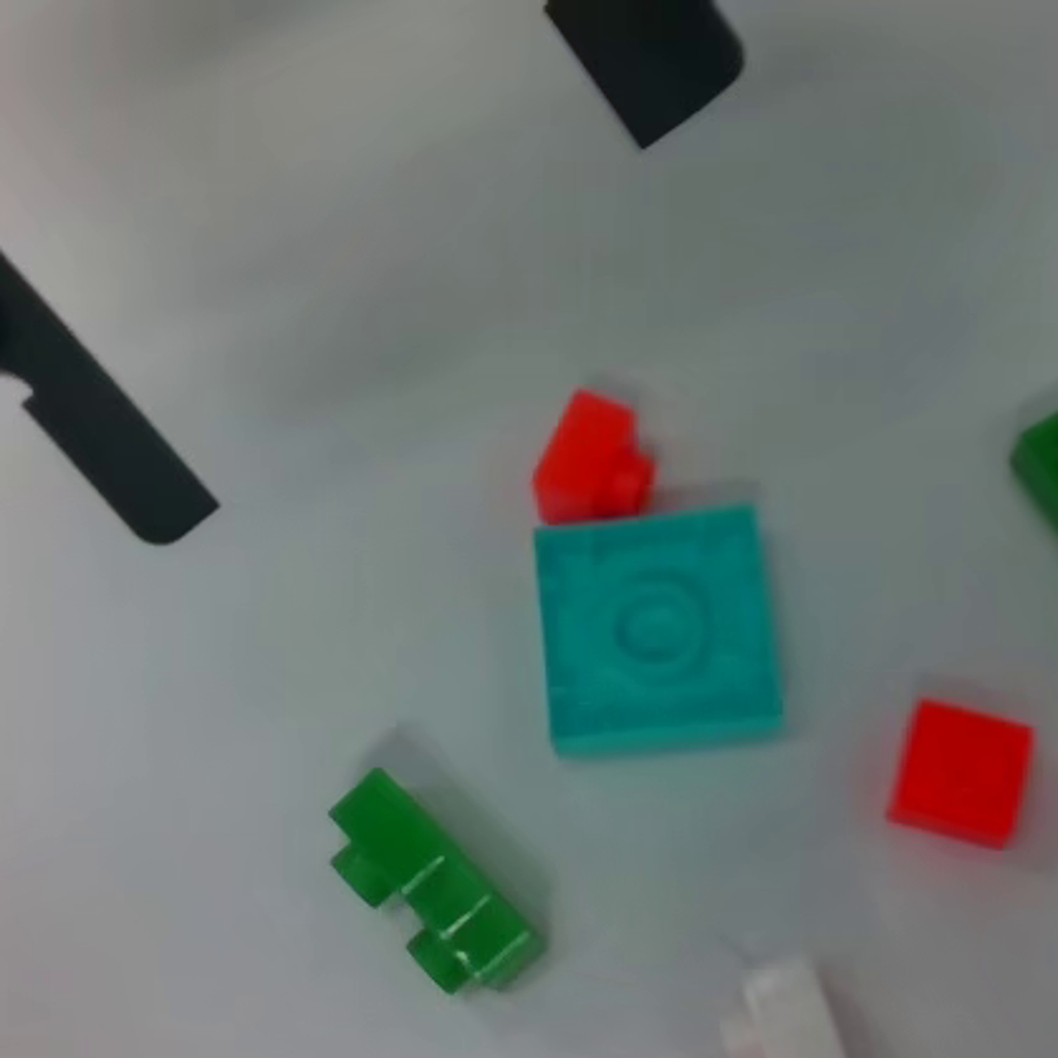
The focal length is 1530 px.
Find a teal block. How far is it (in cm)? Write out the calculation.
Position in the image: (660, 630)
Edges: (544, 643), (775, 618)
Size in the image = √((775 - 544)² + (643 - 618)²) = 232 px
True size ≈ 3.2 cm
Depth = focal length × true size / size in the image = 1530 × 3.2 / 232 = 21.1 cm
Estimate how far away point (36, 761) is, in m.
0.222
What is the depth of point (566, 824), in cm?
21.3
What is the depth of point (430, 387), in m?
0.234
